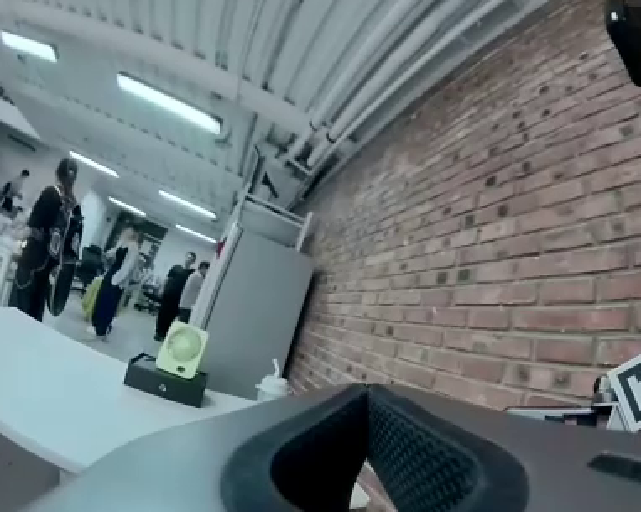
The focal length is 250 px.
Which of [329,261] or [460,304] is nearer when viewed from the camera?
[460,304]

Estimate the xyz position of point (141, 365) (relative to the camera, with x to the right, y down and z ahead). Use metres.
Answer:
(-0.554, 0.324, 0.680)

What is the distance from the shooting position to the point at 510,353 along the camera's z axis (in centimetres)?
42.3

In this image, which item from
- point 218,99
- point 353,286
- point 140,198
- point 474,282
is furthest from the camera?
point 140,198

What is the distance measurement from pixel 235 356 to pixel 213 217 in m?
3.665

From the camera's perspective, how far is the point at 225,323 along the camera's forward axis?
1.351 metres

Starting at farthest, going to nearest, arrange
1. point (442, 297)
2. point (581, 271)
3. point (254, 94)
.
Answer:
point (254, 94) → point (442, 297) → point (581, 271)

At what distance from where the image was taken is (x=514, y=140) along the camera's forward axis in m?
0.595

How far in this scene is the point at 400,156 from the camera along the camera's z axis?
125.9 cm

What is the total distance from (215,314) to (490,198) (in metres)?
1.363

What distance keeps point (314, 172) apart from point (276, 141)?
30.26 inches

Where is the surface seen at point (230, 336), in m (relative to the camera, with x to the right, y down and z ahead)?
(-0.498, 0.436, 1.349)

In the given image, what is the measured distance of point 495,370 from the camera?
0.438 m

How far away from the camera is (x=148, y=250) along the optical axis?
14.206 ft

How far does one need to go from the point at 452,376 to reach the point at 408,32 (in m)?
1.942

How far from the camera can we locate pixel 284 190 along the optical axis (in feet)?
10.104

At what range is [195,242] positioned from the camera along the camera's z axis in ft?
15.094

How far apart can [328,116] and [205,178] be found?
3.086 m

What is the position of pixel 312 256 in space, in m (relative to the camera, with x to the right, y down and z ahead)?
(-0.059, 0.000, 1.968)

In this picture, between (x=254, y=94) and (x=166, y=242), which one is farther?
(x=166, y=242)

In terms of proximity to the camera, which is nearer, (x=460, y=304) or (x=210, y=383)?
(x=460, y=304)

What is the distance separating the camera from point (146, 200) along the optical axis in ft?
14.373

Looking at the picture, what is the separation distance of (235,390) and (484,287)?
134.8 cm
